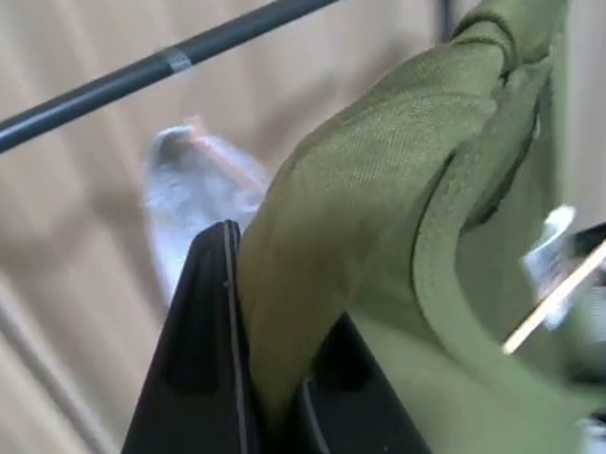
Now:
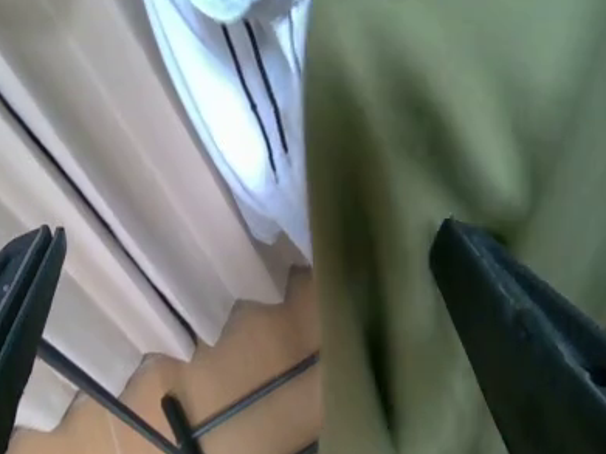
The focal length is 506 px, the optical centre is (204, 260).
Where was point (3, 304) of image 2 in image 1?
on the gripper
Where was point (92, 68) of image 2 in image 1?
[90, 300]
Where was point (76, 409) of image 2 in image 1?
out of view
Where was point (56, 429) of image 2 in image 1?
out of view
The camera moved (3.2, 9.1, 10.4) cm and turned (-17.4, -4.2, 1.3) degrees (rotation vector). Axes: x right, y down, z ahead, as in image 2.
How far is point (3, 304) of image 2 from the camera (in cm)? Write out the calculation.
Match in image 1: it moves with the camera, so can't triangulate
Estimated depth ≈ 11.9 cm
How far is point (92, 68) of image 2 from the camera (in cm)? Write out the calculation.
Match in image 1: (90, 300)
Lens distortion: small
Corrected for the turn = (90, 300) rotated by (17.4, 4.2, -1.3) degrees = (126, 147)
Disparity in y = 147 - 68 = 79 px
Pixels from centre = 147 - 260 = -113 px
Depth = (focal length × move down - pixels from centre × move ahead) / disparity = (506 × 9.1 - (-113) × 10.4) / 79 = (4604.6 - (-1175.2)) / 79 = 5779.8 / 79 = 73.2 cm
